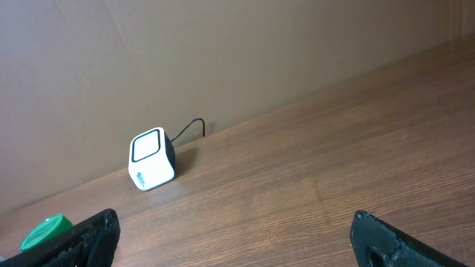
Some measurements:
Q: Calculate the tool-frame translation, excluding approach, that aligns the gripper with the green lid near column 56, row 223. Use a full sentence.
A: The sideways and vertical offset from the gripper's axis to the green lid near column 56, row 223 is 28.3 cm to the left and 21.5 cm down.
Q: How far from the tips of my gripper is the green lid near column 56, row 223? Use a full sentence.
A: Measured from the fingertips, the green lid near column 56, row 223 is 41.2 cm away.
